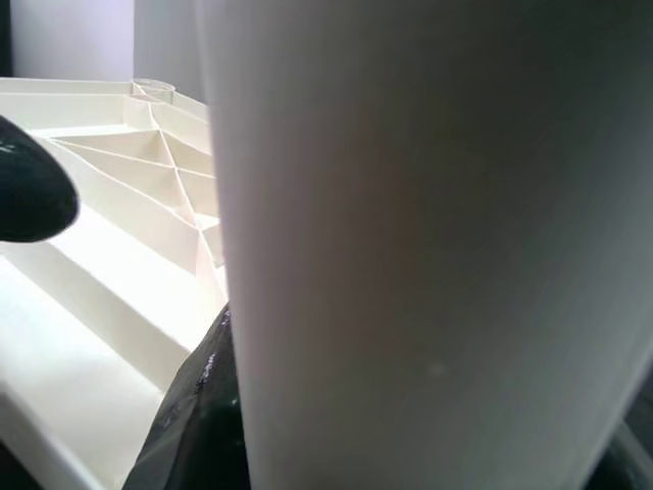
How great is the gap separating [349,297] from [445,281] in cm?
1.3

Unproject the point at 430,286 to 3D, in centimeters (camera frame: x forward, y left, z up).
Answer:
(5.5, -1.4, -0.6)

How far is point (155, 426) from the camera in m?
0.063

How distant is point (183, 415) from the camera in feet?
0.202

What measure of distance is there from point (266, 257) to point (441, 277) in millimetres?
25

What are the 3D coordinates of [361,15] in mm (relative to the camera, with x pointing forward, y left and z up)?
(48, -4, 26)

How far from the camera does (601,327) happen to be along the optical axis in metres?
0.058

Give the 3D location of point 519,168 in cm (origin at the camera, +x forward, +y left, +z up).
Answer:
(4.9, -2.3, 0.8)

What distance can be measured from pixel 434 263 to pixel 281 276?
0.022 m

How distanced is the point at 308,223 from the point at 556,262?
0.032 m

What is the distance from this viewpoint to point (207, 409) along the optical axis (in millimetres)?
62

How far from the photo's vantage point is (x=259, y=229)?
61 mm

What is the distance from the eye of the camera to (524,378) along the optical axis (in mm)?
60

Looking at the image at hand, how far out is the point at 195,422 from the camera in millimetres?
61

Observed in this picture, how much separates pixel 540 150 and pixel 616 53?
0.012 meters

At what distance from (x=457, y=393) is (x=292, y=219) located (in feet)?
0.114

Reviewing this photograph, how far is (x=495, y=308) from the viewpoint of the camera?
0.055 m

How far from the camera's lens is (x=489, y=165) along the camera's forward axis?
49 mm
